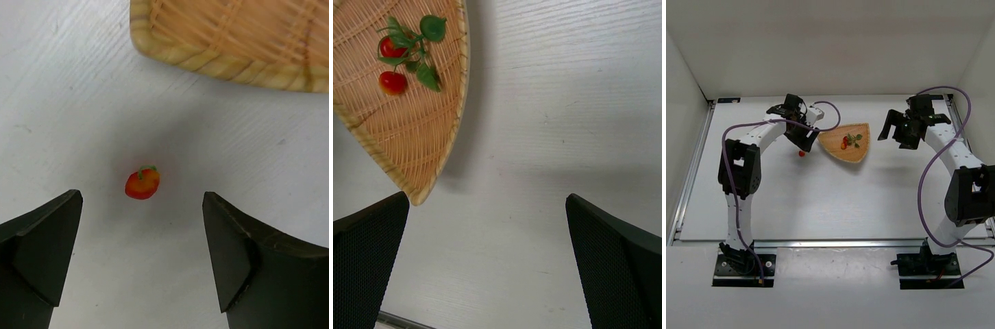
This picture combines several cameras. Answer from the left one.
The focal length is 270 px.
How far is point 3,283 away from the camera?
71mm

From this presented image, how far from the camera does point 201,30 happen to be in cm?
14.1

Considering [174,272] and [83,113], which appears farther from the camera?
[174,272]

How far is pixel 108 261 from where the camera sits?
8.86 inches

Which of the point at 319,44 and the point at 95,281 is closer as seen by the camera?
the point at 319,44

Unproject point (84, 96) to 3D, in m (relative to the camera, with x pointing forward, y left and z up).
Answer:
(0.174, 0.052, 0.045)

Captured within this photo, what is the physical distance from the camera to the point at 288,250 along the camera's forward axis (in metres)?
0.070

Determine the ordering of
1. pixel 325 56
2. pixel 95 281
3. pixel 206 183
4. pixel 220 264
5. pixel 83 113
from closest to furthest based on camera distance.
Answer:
1. pixel 220 264
2. pixel 325 56
3. pixel 83 113
4. pixel 206 183
5. pixel 95 281

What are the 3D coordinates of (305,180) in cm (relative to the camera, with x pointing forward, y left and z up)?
(20.7, -10.6, -1.2)

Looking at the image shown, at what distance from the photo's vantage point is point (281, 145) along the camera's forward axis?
0.642ft

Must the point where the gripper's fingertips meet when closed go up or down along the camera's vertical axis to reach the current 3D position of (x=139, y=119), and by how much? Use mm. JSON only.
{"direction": "up", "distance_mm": 49}

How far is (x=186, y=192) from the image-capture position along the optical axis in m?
0.205

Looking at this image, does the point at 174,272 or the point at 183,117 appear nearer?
the point at 183,117

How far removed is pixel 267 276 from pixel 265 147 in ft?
0.467

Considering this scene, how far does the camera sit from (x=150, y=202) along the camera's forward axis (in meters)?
0.206

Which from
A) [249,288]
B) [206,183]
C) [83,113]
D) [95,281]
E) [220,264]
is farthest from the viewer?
[95,281]

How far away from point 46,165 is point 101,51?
8.8 cm

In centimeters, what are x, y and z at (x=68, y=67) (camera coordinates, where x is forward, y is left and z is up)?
(16.7, 6.1, 6.1)

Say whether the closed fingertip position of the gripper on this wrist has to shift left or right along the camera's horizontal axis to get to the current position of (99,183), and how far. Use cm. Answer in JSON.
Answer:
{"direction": "left", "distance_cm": 3.5}

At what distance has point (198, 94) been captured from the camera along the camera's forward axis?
0.586 feet

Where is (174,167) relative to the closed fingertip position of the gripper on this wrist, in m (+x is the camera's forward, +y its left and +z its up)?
(0.048, -0.020, 0.016)

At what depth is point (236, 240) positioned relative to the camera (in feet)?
0.295

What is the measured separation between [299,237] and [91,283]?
0.182 m

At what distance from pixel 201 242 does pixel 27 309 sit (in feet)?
0.519

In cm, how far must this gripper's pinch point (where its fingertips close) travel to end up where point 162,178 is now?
5.3

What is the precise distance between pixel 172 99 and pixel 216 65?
46mm

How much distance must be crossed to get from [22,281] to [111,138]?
0.389 feet
